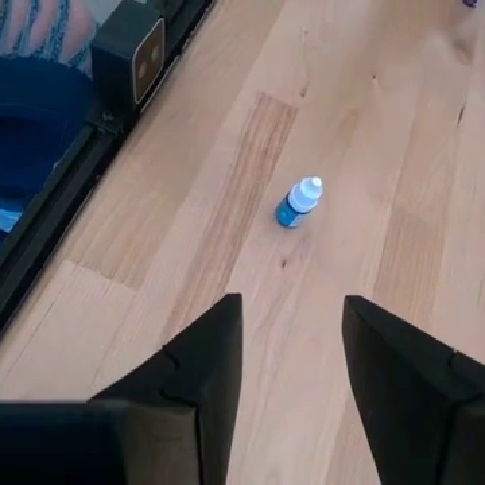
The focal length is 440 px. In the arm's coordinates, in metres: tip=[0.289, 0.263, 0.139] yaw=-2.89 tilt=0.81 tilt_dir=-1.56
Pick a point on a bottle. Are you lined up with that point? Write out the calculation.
Bottle: at (298, 202)
Where the gripper would land if it went straight down: (206, 380)
Gap right in the picture ≈ 0.046 m
Gap up in the picture ≈ 0.103 m
Picture right, in the arm's axes = (cos(yaw), sin(yaw)) = (cos(-2.89), sin(-2.89)) = (-0.969, -0.249)
Picture up, in the arm's axes = (-sin(yaw), cos(yaw)) = (0.249, -0.969)
Move = gap right × picture right + gap up × picture up = 0.046 × (-0.969, -0.249) + 0.103 × (0.249, -0.969) = (-0.019, -0.111) m
Target = tip + move = (0.289, 0.263) + (-0.019, -0.111) = (0.270, 0.152) m
Length of the move = √((-0.019)² + (-0.111)²) = 0.113 m
Lined up (within 0.02 m)? 0.113 ≥ 0.02, so no
